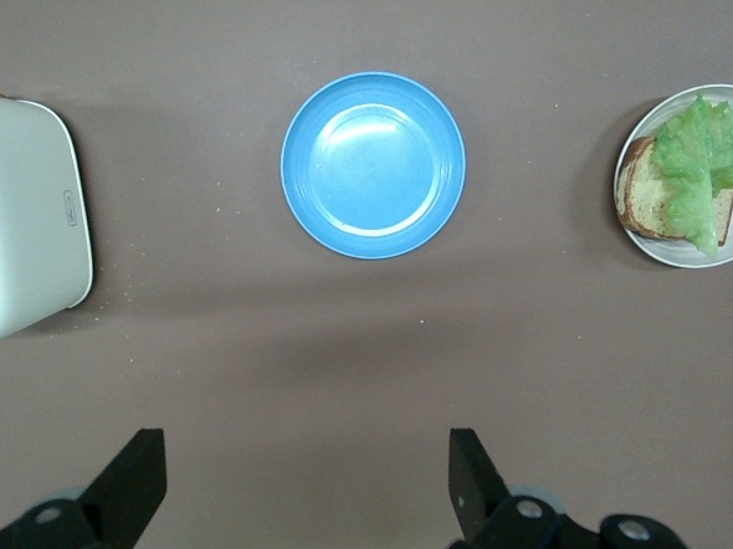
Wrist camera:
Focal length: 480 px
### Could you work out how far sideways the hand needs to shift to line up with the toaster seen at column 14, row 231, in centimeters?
left: 27.4 centimeters

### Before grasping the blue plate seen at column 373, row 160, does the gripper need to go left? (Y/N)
N

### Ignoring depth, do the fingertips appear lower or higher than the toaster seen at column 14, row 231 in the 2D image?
lower

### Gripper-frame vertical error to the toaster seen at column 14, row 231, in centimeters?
up: 6.1 centimeters

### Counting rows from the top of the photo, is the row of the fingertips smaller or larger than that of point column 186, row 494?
smaller

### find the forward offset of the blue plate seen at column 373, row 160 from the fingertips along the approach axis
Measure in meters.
0.380 meters

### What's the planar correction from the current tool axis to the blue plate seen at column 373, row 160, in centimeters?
right: 4.7 centimeters / up: 13.5 centimeters

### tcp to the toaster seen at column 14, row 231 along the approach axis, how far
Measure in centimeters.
25.8 centimeters

